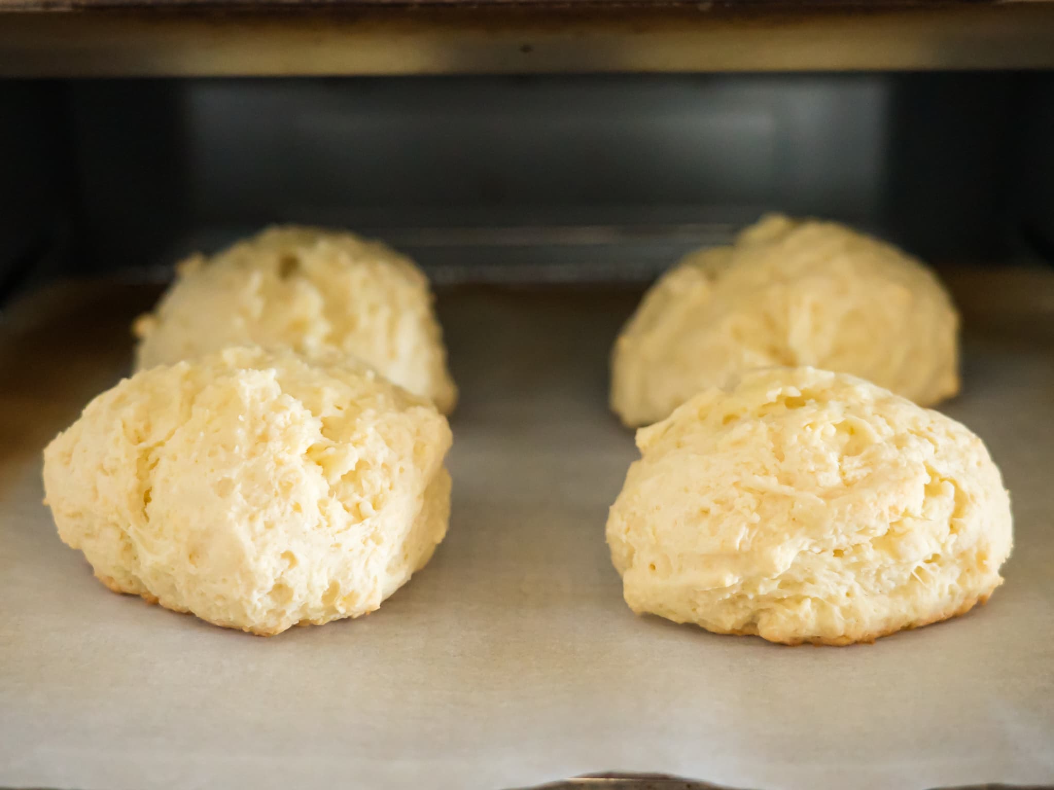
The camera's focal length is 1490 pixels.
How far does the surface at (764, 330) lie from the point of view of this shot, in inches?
13.1 inches

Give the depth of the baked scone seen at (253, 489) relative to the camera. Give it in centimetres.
26.0 centimetres

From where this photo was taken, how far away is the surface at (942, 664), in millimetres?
251 millimetres

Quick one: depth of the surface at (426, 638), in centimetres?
26.3 centimetres

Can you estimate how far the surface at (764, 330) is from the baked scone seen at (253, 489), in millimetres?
129 millimetres

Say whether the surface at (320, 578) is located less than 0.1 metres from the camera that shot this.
no

